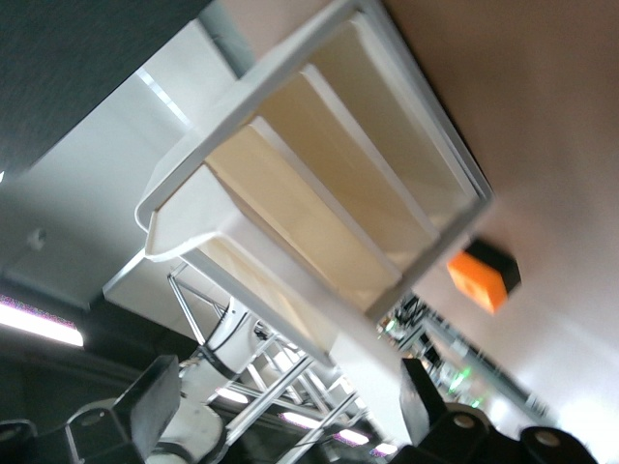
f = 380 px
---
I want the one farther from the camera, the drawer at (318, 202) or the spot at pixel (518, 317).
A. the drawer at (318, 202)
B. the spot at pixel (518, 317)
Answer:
B
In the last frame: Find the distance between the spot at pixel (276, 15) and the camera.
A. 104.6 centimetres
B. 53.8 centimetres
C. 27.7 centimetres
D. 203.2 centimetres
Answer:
B
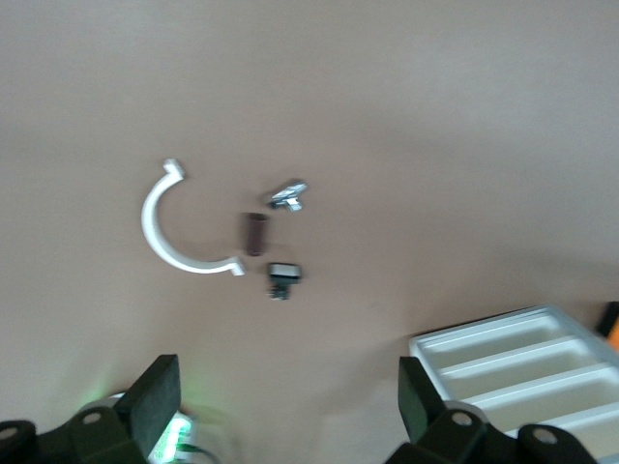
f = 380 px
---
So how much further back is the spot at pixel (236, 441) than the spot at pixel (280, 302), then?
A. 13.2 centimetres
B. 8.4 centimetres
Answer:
A
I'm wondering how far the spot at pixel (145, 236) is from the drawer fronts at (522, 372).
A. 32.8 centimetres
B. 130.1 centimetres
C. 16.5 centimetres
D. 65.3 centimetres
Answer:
D
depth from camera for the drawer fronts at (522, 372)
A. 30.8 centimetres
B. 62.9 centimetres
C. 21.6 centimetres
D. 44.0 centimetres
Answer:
B
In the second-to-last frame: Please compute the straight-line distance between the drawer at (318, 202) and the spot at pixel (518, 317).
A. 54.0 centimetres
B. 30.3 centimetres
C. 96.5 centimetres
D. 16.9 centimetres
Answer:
A
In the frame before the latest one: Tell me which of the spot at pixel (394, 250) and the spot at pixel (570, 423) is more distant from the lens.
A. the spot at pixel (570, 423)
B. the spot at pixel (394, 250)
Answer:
A
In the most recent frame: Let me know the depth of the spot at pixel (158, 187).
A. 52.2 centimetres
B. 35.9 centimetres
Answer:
A
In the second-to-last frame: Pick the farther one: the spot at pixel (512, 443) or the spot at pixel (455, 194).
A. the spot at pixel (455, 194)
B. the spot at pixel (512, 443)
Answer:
A
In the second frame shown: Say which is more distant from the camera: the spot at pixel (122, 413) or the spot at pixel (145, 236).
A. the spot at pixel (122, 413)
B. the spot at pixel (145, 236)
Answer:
B
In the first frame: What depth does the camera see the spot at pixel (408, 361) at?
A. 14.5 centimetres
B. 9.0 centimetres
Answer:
A
